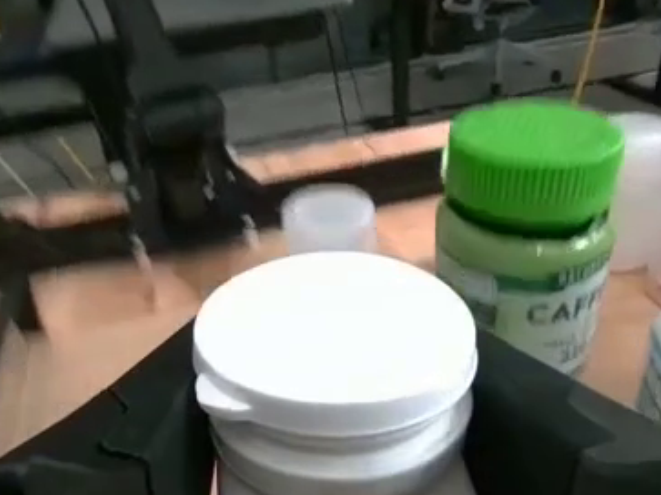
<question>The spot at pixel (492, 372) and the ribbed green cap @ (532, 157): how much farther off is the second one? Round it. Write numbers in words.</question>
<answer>seven centimetres</answer>
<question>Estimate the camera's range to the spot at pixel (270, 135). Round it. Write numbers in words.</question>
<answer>two hundred ninety-five centimetres</answer>
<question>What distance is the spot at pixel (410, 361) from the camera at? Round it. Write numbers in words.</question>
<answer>eight centimetres</answer>
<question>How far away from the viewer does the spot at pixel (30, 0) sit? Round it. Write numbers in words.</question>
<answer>two hundred eighty-two centimetres</answer>
